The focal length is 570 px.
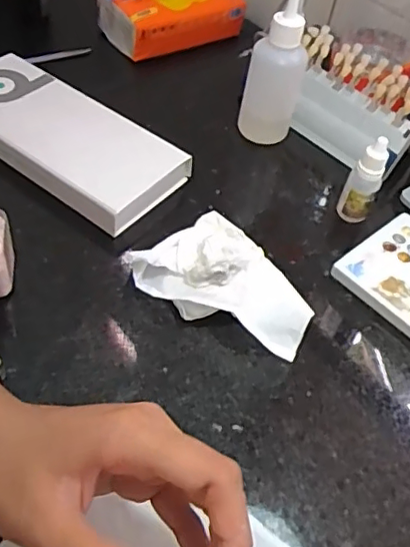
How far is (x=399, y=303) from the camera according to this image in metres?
0.407

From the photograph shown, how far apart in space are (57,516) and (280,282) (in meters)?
0.208

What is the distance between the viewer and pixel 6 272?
14.50 inches

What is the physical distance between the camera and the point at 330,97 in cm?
52.2

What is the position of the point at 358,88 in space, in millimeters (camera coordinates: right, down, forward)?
(140, -168, 509)

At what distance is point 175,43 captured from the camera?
0.727 meters

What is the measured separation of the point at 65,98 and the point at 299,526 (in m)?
0.381

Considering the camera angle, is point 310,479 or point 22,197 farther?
point 22,197

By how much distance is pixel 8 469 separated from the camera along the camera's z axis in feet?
0.775

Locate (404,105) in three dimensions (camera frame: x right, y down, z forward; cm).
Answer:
(17.1, -14.4, 48.2)

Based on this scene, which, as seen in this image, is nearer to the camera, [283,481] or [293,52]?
[283,481]

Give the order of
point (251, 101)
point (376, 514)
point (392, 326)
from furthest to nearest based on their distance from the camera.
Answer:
point (251, 101) > point (392, 326) > point (376, 514)

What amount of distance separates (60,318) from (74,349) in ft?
0.092

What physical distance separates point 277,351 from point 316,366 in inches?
1.45

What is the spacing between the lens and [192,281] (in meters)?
0.391

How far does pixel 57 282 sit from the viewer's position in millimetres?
397

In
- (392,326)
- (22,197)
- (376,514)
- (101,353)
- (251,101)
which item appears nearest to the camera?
(376,514)

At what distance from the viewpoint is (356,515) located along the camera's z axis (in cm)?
32.3

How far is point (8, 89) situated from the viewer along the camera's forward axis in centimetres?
49.6

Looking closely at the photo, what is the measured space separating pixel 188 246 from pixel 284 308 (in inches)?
3.20

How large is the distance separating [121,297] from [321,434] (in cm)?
15.4

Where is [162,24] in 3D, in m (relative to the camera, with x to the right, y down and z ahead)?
(-0.054, -0.313, 0.694)

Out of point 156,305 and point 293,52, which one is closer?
point 156,305
